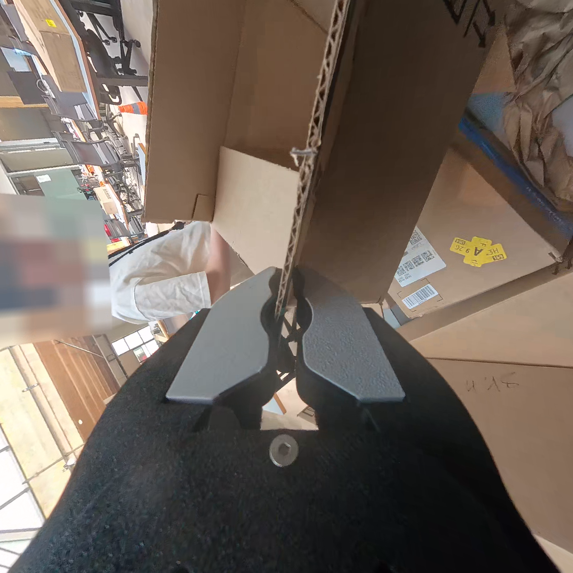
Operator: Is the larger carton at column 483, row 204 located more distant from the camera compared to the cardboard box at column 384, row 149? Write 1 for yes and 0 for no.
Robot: 1
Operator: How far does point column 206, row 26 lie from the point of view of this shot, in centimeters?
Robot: It's 21.3 centimeters away.
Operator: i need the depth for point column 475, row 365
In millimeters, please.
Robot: Point column 475, row 365 sits about 444 millimeters away.
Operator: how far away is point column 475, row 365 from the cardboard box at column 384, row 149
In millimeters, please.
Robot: roughly 483 millimeters
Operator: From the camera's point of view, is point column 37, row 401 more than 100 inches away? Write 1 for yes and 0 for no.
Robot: 1
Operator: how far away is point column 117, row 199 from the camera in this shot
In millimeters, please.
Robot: Roughly 3976 millimeters.
